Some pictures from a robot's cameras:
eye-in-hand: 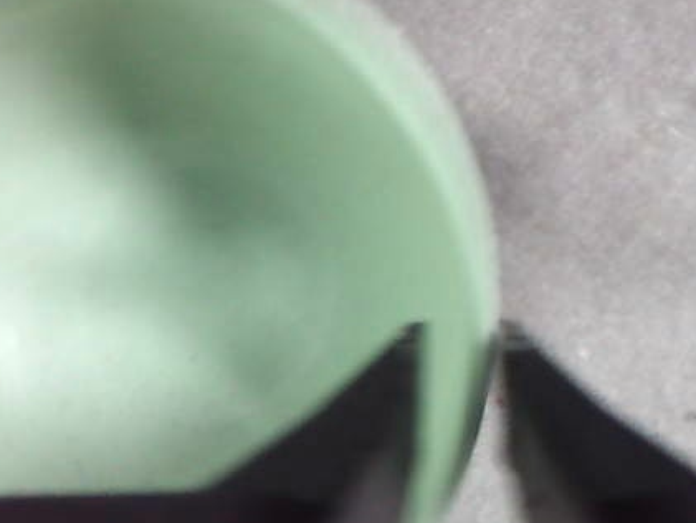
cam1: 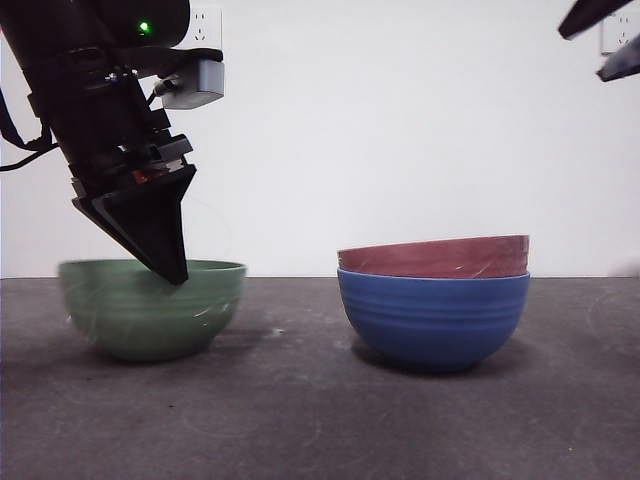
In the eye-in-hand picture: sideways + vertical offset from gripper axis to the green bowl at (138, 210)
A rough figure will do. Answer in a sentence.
The planar move that aligns the end effector with the green bowl at (138, 210) is 3 in left and 0 in up.
